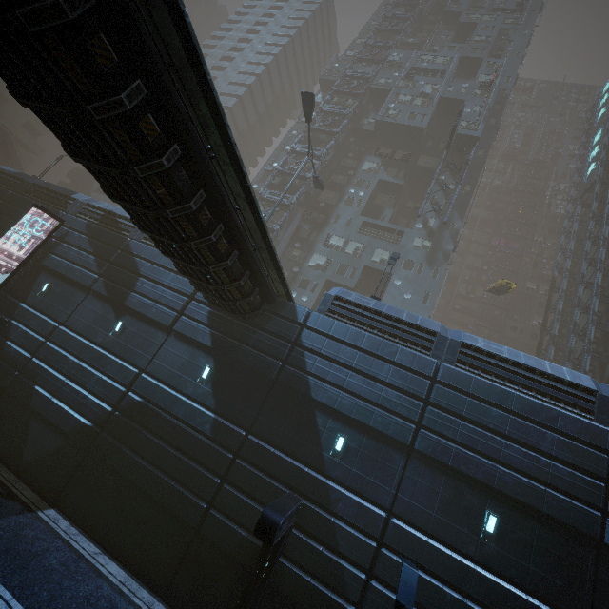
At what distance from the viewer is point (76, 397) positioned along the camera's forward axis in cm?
1409

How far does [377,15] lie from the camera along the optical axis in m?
53.8

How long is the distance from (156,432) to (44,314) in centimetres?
1045

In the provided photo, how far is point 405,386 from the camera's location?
12305 mm

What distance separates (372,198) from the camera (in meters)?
37.3

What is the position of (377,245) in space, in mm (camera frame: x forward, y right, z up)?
(32500, 7770, 6348)

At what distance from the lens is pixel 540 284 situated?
172ft

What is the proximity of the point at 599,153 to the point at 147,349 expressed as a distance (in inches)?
2209

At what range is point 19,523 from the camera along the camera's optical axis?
10578mm

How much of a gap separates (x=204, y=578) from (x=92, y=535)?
15.8ft

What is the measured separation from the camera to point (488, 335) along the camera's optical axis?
164ft

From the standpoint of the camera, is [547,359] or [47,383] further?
[547,359]

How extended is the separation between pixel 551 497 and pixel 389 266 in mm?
23538

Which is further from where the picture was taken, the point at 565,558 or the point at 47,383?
the point at 47,383

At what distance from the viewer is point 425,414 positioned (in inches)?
465

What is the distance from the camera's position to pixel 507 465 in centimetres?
1073

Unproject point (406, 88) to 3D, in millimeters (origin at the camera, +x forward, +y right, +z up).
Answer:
(38938, 13081, 27682)

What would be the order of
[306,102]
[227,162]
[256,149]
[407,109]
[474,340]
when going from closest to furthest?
[227,162] → [474,340] → [306,102] → [407,109] → [256,149]

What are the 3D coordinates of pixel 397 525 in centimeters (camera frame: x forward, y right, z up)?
(1038, 316, -754)

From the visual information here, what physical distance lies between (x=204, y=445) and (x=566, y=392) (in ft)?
48.0

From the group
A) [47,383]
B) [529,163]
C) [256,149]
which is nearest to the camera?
[47,383]

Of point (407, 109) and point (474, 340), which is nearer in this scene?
point (474, 340)

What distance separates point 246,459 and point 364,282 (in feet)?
85.2
